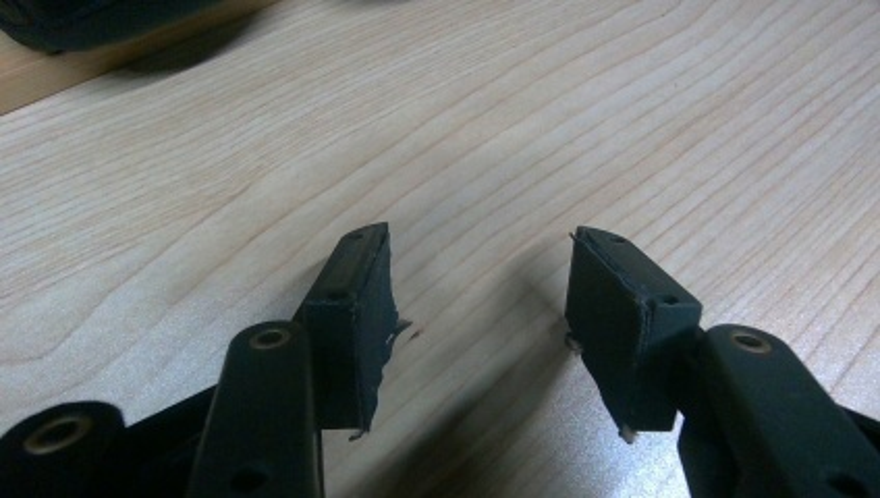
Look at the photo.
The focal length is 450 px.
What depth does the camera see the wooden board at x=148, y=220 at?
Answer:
Roughly 4.6 inches
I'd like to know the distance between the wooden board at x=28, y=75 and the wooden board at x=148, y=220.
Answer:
Roughly 2.3 inches
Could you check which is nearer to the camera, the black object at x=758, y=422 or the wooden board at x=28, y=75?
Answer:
The black object
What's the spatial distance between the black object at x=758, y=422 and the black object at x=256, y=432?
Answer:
Roughly 2.6 inches
